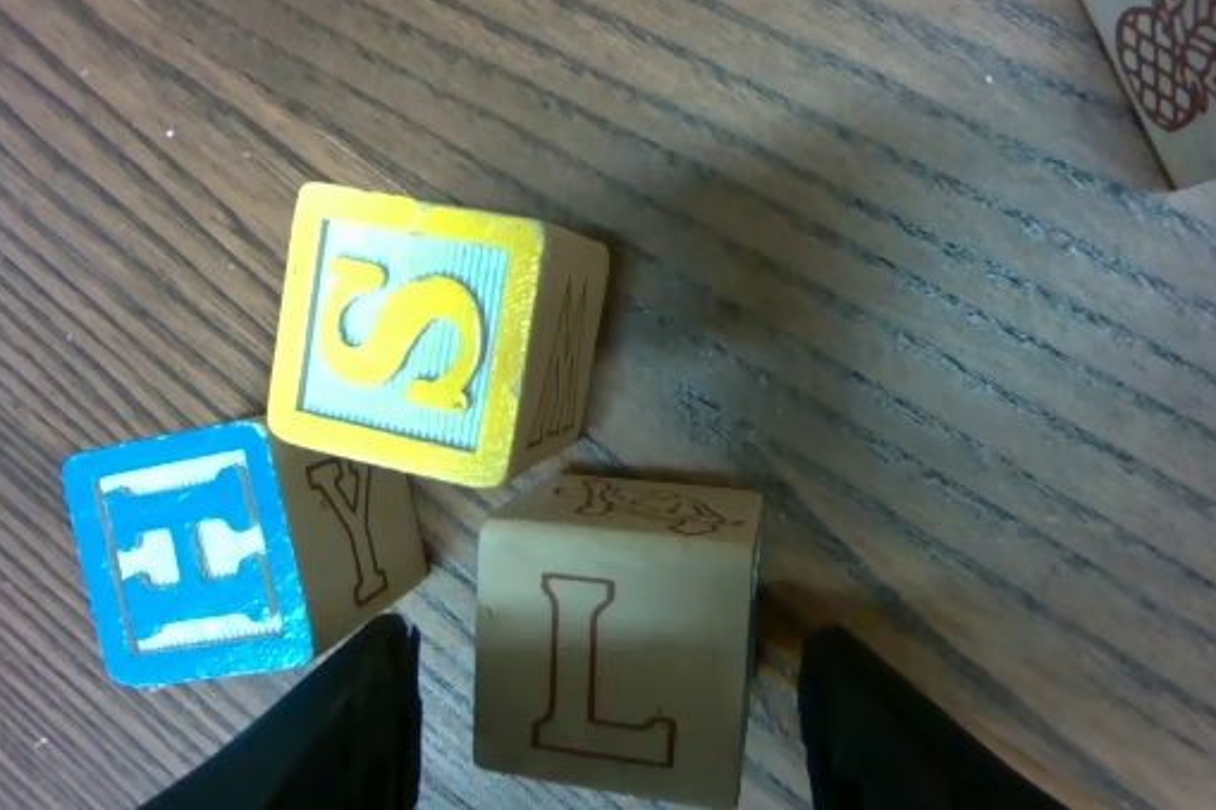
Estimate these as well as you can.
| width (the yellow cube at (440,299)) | 3.9 cm. |
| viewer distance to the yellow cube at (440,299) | 8.5 cm. |
